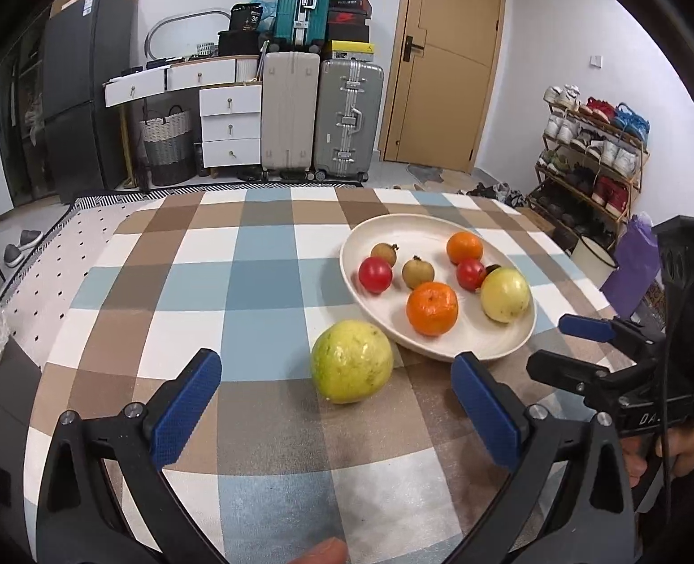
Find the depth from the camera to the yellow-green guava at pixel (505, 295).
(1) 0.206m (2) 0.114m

1

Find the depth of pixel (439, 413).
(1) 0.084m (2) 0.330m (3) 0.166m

3

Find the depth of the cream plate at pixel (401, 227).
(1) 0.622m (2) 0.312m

2

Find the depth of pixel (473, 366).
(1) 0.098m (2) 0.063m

1

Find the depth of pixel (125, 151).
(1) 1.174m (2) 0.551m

1

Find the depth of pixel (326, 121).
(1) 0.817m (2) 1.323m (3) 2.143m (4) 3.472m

2

